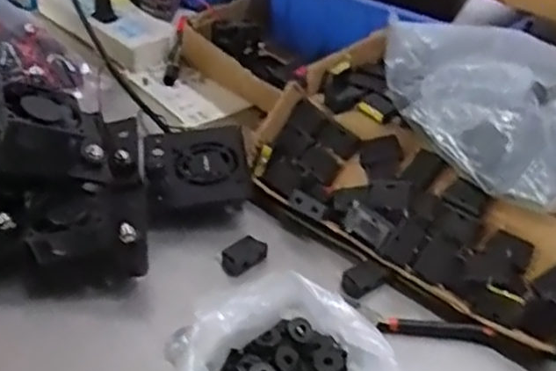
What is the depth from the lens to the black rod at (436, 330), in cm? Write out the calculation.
Edge pixels: (376, 323), (495, 334)
True size across the line of sight ≈ 8.8 cm
Size in the image = sqrt((495 - 376)^2 + (334 - 323)^2) = 120 px
Focal length ≈ 660 px
Depth = focal length * true size / size in the image = 660 * 8.8 / 120 = 48.4 cm
